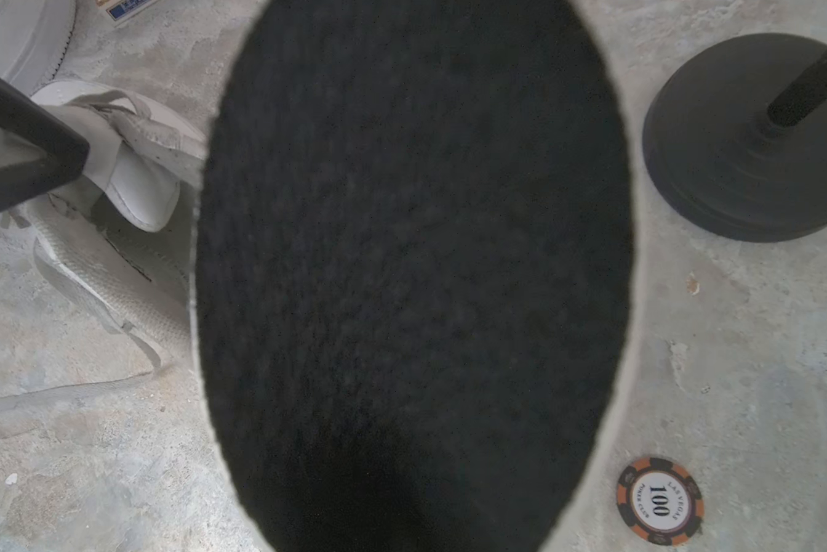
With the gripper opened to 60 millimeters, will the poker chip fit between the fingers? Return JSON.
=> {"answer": true}
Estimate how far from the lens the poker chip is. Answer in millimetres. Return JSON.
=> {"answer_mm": 216}
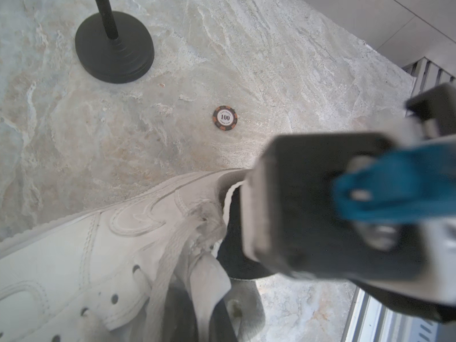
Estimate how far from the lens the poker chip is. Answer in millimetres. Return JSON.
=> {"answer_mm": 303}
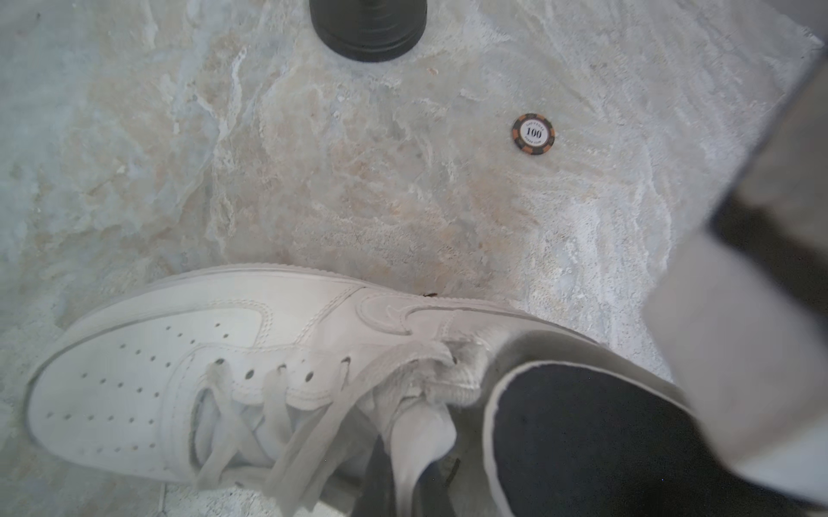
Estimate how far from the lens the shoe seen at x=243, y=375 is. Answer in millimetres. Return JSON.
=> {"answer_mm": 137}
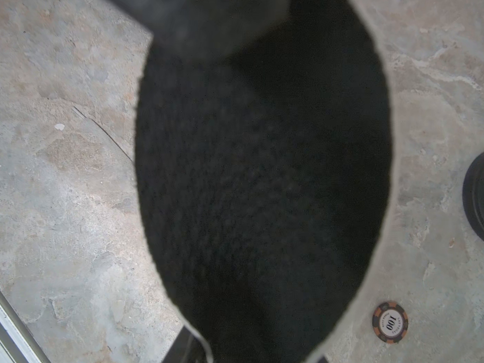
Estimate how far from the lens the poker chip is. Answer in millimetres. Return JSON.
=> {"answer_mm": 258}
